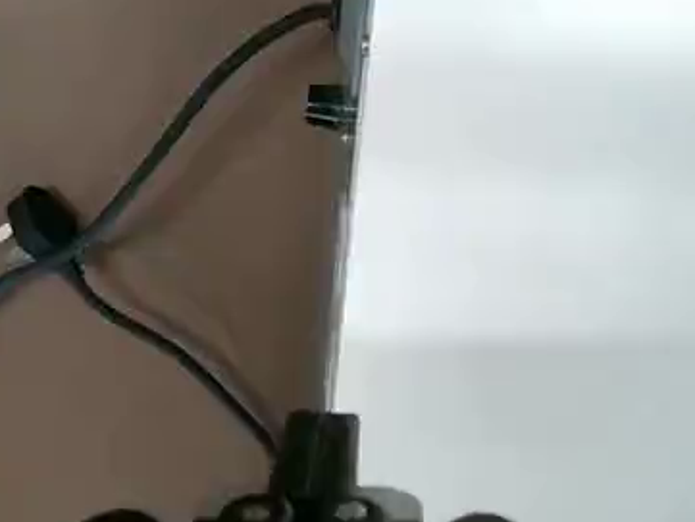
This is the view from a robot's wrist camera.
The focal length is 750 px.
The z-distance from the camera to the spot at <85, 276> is 42.8 cm.
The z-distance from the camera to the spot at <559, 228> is 20.7 cm.
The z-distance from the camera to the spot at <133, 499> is 47.5 cm.
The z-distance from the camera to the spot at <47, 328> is 43.7 cm.
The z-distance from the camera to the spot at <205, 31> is 38.4 cm.
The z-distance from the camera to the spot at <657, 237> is 21.0 cm.
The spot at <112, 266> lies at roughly 42.6 cm from the camera.
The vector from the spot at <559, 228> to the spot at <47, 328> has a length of 33.0 cm.
